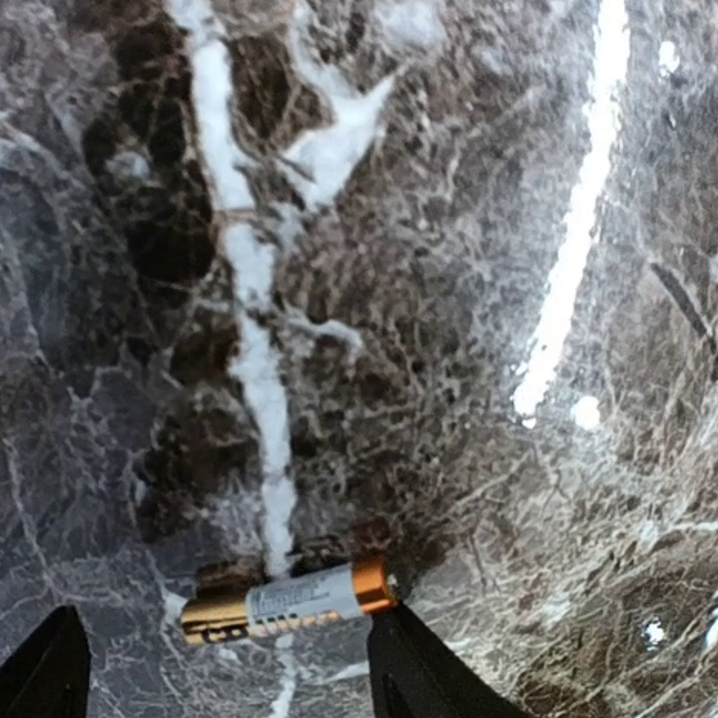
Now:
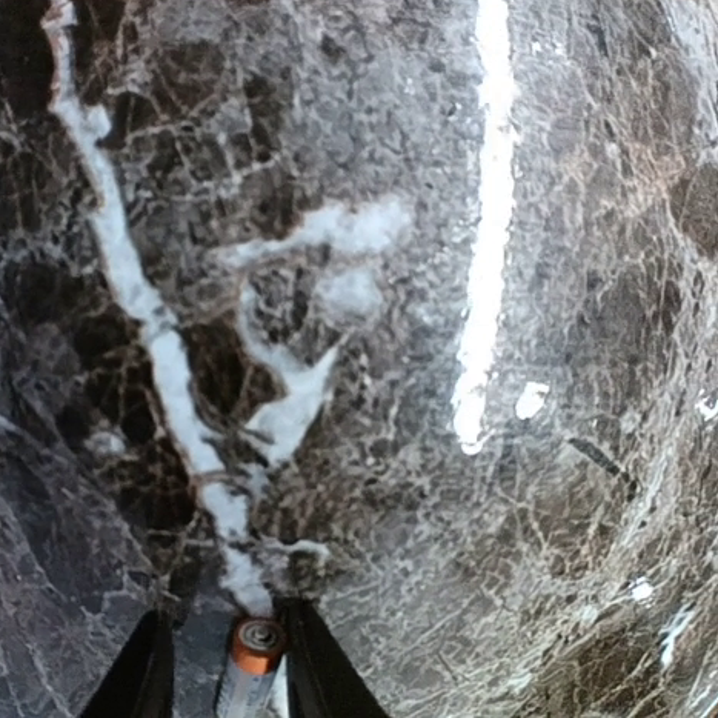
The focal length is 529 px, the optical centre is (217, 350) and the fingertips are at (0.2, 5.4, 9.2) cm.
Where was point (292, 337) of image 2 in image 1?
[346, 59]
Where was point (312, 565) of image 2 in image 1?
[341, 359]
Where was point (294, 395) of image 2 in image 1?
[342, 125]
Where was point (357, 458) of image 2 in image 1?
[408, 217]
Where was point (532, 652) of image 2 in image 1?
[578, 570]
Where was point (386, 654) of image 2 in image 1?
[411, 520]
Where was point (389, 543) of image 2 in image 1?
[435, 347]
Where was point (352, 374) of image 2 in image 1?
[409, 111]
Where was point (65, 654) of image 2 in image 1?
[42, 455]
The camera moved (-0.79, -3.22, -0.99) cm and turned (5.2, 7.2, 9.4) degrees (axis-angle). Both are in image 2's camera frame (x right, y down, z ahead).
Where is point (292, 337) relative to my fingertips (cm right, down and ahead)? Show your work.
Match in image 1: (346, 59)
Lens distortion: too large to triangulate
Depth ≈ 7.5 cm
Right of the camera = (x - centre x) * depth / focal length = (292 - 217) * 7.5 / 529 = 1.1 cm
Down from the camera = (y - centre y) * depth / focal length = (337 - 350) * 7.5 / 529 = -0.2 cm
From the fingertips = (right, down, depth) - fingertips = (1.1, -0.2, 7.5) - (0.2, 5.4, 9.2) = (0.9, -5.6, -1.7) cm
Would the fingertips close on that exact spot? no
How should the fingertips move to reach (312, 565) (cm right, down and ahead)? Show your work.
Match in image 1: (341, 359)
Lens distortion: too large to triangulate
Depth ≈ 8.8 cm
Right of the camera ≈ 1.7 cm
Down from the camera ≈ 3.8 cm
From the fingertips = (right, down, depth) - fingertips = (1.7, 3.8, 8.8) - (0.2, 5.4, 9.2) = (1.5, -1.6, -0.4) cm
Would the fingertips close on that exact spot? maybe
